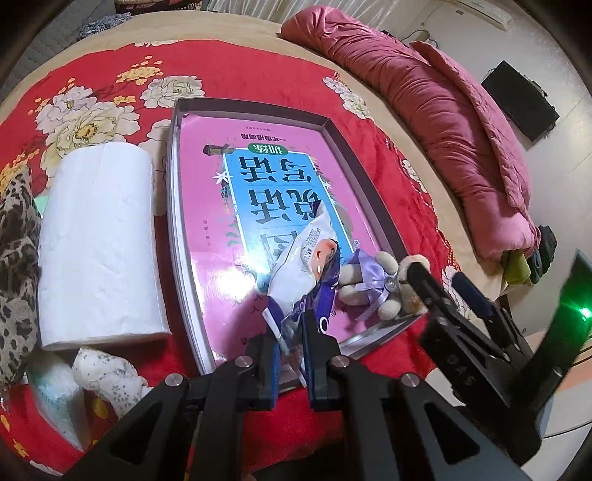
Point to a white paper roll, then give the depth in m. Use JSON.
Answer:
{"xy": [100, 244], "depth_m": 0.082}

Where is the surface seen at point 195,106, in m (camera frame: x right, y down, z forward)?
(-0.118, -0.182, 0.209)

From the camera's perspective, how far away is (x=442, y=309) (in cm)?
11.4

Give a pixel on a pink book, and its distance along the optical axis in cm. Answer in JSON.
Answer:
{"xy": [207, 207], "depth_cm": 18.7}

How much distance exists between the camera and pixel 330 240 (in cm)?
14.7

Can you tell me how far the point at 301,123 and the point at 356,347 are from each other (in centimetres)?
30.0

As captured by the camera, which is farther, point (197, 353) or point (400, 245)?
point (400, 245)

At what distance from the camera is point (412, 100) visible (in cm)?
51.2

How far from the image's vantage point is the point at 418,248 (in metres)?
0.290

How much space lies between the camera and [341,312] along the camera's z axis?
0.655 feet

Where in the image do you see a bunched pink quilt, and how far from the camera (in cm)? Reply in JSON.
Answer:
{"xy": [437, 111], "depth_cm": 45.3}

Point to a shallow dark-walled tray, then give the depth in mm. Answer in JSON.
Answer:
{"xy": [332, 130], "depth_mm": 295}

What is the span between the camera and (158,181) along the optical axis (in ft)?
0.594

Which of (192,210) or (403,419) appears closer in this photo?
(403,419)

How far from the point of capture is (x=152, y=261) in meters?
0.112

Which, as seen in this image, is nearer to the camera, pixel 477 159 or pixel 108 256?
pixel 108 256

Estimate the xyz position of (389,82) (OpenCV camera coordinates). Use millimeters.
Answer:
(342, -627, 572)

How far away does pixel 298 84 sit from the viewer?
15.21 inches

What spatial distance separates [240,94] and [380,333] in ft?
1.300

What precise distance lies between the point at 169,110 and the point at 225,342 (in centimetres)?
30.0

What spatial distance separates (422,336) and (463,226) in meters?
0.485

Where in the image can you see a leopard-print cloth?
(17, 252)

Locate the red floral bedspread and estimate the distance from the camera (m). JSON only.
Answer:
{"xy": [259, 70], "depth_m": 0.355}
